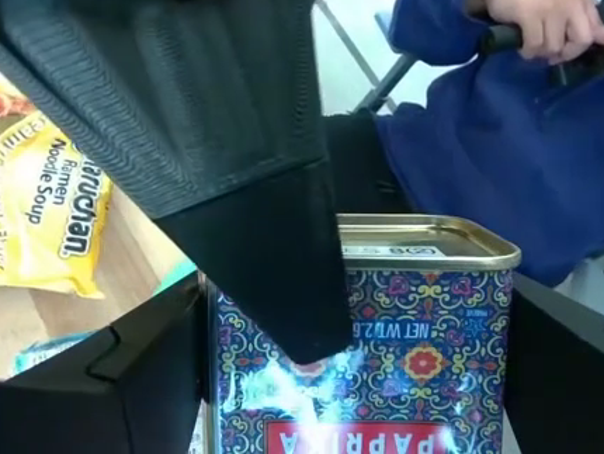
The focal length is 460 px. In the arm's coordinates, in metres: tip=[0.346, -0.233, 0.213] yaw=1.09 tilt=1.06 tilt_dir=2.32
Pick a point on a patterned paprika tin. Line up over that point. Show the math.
Patterned paprika tin: pixel (401, 397)
Going straight down, the gripper lands at: (342, 284)
Offset right in the image ≈ 0.002 m
Offset up in the image ≈ -0.028 m
Image right, in the arm's axes = (cos(yaw), sin(yaw)) = (cos(1.09), sin(1.09)) = (0.462, 0.887)
Image up, in the arm's axes = (-sin(yaw), cos(yaw)) = (-0.887, 0.462)
Move = offset right × image right + offset up × image up = 0.002 × (0.462, 0.887) + (-0.028) × (-0.887, 0.462) = (0.026, -0.011) m
Target = tip + move = (0.346, -0.233) + (0.026, -0.011) = (0.372, -0.244) m
Distance to move = √(0.026² + (-0.011)²) = 0.028 m
Already lined up (within 0.02 m)? 0.028 ≥ 0.02, so no
